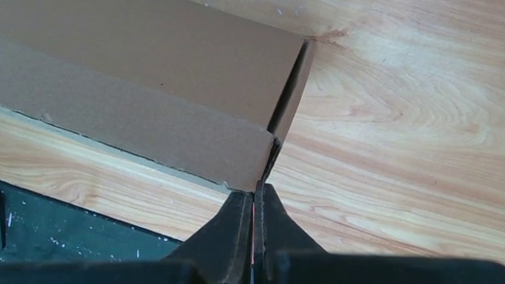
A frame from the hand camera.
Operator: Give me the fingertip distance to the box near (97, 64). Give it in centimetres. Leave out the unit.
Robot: 7.1
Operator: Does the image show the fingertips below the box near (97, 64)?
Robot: yes
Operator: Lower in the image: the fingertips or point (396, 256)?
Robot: point (396, 256)
